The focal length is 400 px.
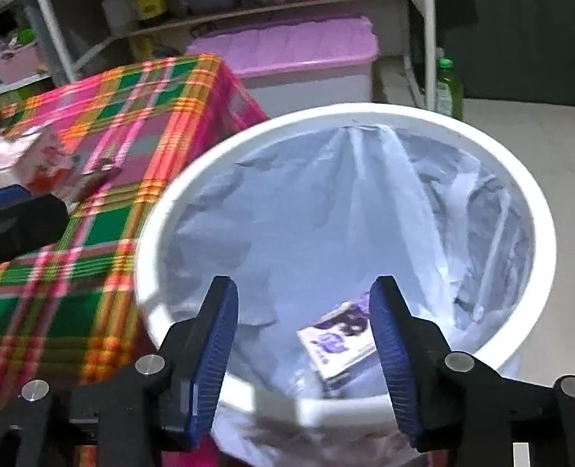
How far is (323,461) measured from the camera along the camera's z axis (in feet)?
0.58

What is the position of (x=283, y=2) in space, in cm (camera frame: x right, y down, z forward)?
(-1.4, -66.5, 101.0)

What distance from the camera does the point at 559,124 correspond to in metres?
1.02

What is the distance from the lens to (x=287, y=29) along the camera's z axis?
1.01m

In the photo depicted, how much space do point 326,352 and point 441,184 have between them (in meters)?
0.16

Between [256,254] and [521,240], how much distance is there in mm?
199

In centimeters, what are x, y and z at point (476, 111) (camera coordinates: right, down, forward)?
(61.1, -38.3, 113.3)

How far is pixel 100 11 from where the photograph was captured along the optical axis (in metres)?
1.07

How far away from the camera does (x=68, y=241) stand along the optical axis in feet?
0.84

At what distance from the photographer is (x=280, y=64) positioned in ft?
2.78

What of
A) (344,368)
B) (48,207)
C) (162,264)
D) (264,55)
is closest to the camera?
(48,207)

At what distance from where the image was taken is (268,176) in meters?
0.31

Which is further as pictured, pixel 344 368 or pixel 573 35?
pixel 573 35

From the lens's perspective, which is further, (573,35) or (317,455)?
(573,35)

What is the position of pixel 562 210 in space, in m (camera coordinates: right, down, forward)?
(0.671, -0.039, 0.804)

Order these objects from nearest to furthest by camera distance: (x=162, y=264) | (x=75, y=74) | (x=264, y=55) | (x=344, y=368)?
(x=162, y=264)
(x=344, y=368)
(x=264, y=55)
(x=75, y=74)

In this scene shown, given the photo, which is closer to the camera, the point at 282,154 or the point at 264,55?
the point at 282,154

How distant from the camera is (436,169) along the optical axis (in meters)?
0.28

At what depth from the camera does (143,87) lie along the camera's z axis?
0.42 m

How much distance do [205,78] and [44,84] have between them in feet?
2.92

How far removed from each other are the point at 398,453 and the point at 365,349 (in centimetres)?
12.5

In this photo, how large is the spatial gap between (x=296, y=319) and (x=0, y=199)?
249mm

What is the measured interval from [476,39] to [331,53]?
21.75 inches
